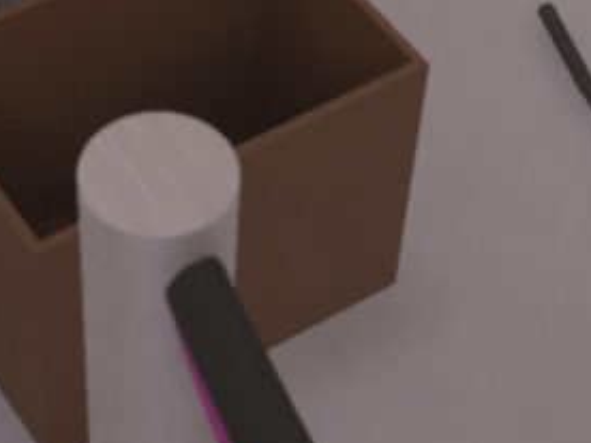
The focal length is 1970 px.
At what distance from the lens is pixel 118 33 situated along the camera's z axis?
468 mm

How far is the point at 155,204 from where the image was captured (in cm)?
22.6

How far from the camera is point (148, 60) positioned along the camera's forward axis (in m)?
0.483

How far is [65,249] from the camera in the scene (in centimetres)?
40.5

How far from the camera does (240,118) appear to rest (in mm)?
525

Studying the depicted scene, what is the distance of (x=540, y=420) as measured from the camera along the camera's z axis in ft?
1.574

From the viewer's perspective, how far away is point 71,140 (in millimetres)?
487

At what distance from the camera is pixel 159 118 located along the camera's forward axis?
0.234m
